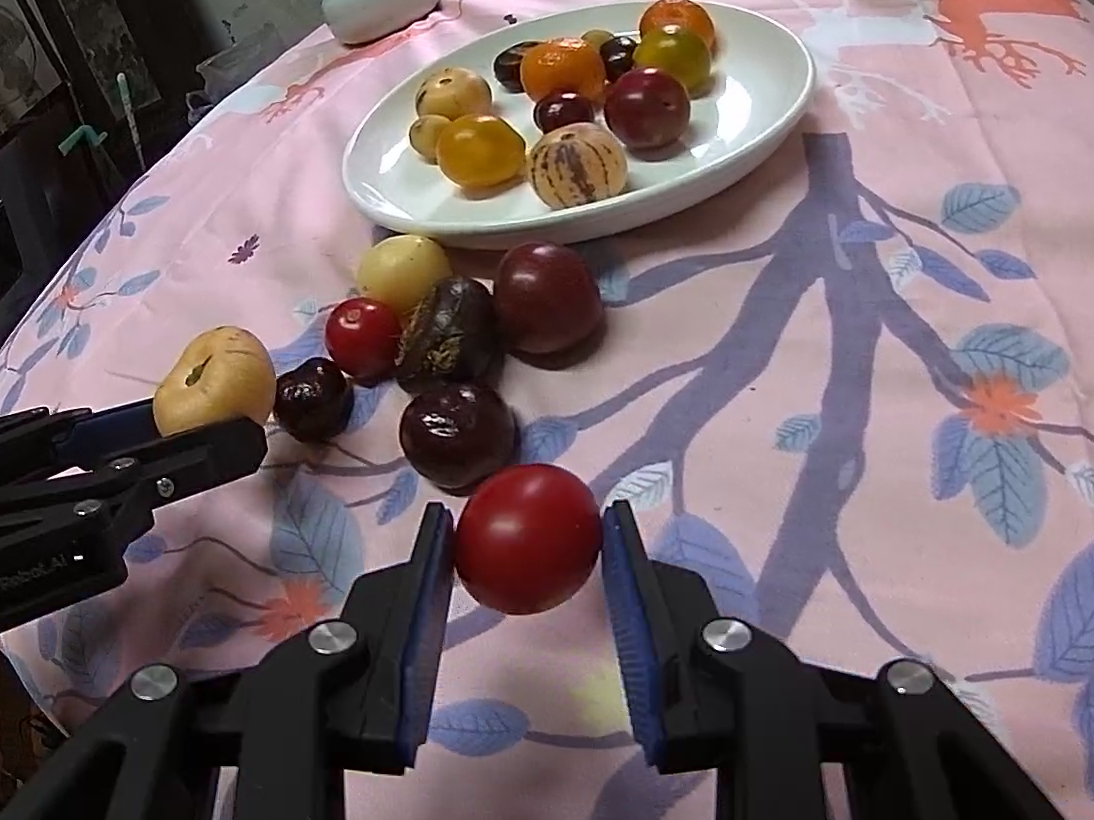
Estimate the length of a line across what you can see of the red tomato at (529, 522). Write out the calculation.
Physical size ≈ 3.1 cm
Opposite edges: (522, 616), (535, 463)
Size in the image = √((535 − 522)² + (616 − 463)²) = 154 px
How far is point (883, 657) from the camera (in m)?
0.121
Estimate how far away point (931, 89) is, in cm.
26.0
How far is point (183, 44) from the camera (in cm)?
139.8
